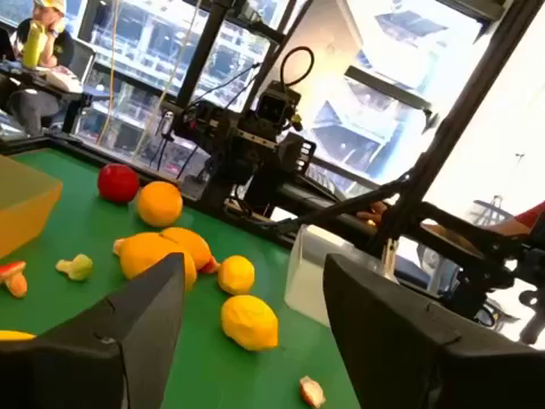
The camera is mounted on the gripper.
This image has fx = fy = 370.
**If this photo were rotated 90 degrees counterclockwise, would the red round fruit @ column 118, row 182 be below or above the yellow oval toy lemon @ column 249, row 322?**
Below

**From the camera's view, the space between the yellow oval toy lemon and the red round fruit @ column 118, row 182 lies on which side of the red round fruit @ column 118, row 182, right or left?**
Right

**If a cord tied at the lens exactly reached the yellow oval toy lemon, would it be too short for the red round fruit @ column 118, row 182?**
Yes

